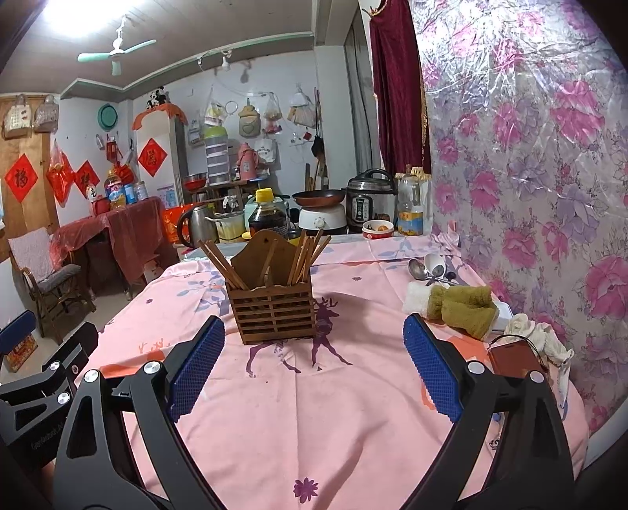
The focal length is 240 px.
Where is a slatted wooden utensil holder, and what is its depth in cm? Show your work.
Location: (272, 311)
Endpoints: (260, 230), (277, 339)
Apparent span = √((277 - 260)² + (339 - 230)²) = 110 px
True span ≈ 20.2 cm
Depth = focal length · true span / apparent span = 240 · 20.2 / 110 = 44.1 cm
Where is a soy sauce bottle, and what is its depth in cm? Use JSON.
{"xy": [267, 215], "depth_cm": 43.9}
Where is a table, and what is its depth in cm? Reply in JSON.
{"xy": [274, 412], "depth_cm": 27.7}
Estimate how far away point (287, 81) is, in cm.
215.5
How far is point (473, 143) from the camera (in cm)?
48.5
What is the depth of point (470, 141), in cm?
49.3
